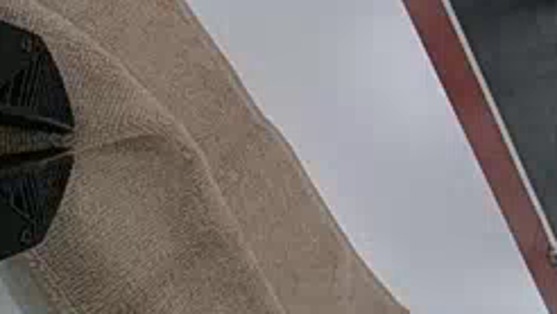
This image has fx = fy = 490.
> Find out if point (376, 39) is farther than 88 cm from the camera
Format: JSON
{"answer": false}
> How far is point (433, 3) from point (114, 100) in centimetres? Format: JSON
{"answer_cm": 277.3}
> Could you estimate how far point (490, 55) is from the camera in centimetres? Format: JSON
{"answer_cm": 320.8}
